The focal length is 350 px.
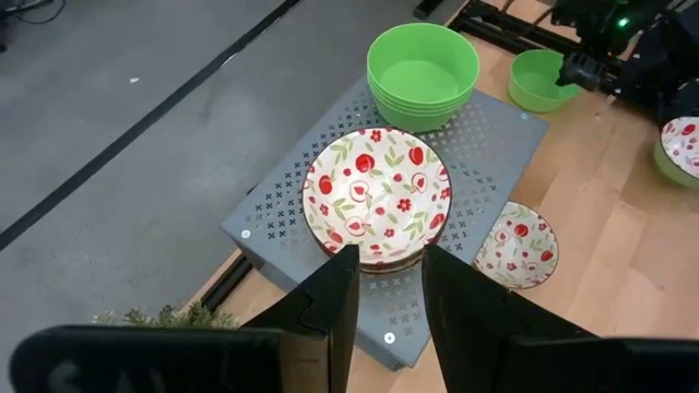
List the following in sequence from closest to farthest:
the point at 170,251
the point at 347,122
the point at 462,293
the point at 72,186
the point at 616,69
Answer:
the point at 462,293, the point at 347,122, the point at 616,69, the point at 170,251, the point at 72,186

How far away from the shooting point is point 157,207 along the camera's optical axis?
146.8 cm

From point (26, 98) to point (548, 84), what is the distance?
2.29m

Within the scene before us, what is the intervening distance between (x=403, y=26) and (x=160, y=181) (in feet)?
4.73

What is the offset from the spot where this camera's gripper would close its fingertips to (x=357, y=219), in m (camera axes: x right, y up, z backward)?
(-0.005, 0.002, -0.213)

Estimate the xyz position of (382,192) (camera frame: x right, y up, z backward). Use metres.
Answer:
(0.028, 0.008, -0.330)

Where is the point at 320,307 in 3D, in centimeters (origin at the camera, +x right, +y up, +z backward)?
(-0.6, -2.0, -6.6)

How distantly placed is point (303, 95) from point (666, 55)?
1.44 metres

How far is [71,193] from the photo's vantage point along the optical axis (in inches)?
58.93

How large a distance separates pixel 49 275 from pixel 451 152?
5.272 feet

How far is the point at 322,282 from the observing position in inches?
3.04

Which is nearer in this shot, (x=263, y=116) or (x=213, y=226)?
(x=213, y=226)

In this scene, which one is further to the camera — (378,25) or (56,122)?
(378,25)

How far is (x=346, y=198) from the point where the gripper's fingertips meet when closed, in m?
0.22

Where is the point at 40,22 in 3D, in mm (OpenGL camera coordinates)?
(-1783, 1022, -2007)

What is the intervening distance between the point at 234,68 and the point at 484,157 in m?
1.76

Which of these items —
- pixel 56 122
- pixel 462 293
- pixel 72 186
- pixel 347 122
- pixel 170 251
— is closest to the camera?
pixel 462 293

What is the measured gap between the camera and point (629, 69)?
634mm

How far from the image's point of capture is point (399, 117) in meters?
0.39

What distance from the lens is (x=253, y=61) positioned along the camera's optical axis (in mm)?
1870

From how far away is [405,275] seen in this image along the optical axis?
33.8cm

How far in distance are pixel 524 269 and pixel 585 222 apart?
0.474 ft

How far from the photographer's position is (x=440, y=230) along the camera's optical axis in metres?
0.27

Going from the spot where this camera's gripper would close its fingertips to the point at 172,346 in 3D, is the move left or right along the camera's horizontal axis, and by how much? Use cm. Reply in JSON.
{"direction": "left", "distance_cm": 2.8}

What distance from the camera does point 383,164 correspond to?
32.5 centimetres

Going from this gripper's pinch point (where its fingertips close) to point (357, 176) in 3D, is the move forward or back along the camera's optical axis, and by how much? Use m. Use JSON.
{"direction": "forward", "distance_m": 0.219}

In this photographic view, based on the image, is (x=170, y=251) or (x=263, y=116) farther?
(x=263, y=116)
